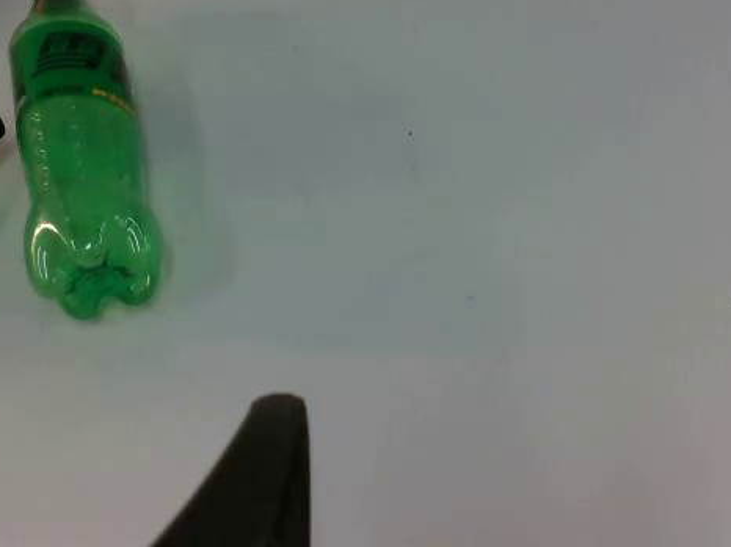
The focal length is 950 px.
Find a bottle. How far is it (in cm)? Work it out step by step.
Position in the image: (91, 234)
Endpoints: (20, 147), (138, 124)
Apparent size = sqrt((138 - 20)^2 + (147 - 124)^2) = 120 px
Actual size ≈ 5.7 cm
Depth = focal length * actual size / apparent size = 950 * 5.7 / 120 = 45.1 cm
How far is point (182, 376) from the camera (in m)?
0.435
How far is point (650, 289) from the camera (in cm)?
46.1
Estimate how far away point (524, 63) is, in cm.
56.5
